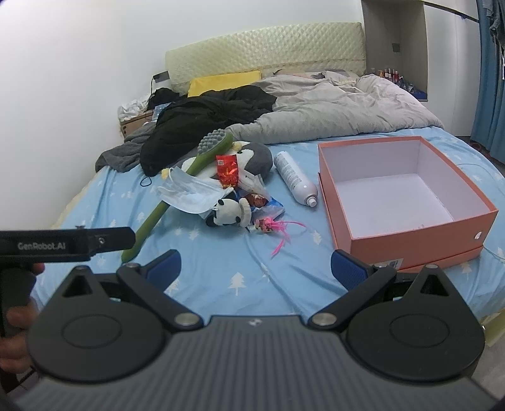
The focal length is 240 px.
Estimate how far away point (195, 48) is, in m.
1.753
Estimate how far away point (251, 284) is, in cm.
39.9
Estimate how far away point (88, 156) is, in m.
1.414
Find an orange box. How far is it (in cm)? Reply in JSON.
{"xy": [402, 206], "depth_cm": 48.0}
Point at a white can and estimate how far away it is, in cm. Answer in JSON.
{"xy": [304, 190], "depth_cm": 53.9}
